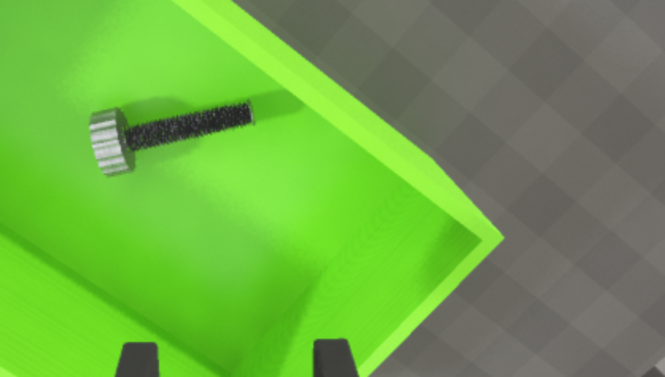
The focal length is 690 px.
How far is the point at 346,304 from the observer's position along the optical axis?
242mm

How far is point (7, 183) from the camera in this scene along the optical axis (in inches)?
9.94

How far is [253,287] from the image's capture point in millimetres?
279

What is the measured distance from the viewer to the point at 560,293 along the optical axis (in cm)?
29.9

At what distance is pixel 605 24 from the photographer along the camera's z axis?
26.6 centimetres

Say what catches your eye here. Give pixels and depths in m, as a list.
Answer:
- bolt (124, 140): 0.237 m

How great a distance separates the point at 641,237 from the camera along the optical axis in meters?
0.295

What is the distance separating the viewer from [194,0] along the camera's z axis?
0.169 meters
